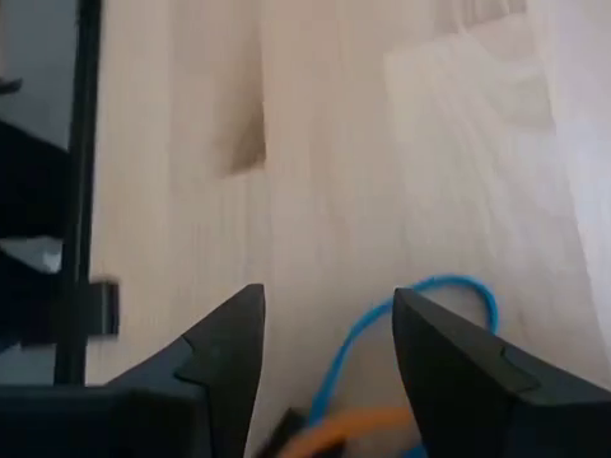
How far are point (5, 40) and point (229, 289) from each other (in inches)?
89.98

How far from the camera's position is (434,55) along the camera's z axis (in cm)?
14.0

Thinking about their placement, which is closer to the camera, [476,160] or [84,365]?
[476,160]

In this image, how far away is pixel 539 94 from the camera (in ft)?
0.412

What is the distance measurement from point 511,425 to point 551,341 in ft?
0.213

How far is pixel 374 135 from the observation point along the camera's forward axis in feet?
0.469

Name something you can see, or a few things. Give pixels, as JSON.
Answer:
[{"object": "blue rubber band", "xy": [443, 295]}]

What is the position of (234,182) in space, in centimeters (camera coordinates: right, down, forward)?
(-2.8, -1.8, 16.1)

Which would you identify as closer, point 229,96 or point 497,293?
point 497,293

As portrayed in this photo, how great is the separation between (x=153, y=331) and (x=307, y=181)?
8.6 centimetres

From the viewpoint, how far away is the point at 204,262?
0.523ft

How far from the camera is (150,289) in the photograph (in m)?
0.167

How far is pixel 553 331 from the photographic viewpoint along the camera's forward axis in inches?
4.44

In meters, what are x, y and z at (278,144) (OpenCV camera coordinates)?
(-0.011, -0.032, 0.157)

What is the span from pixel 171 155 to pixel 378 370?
121 mm

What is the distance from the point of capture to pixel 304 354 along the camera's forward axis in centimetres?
13.7

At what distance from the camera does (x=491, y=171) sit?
0.414 ft

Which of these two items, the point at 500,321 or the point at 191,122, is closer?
the point at 500,321
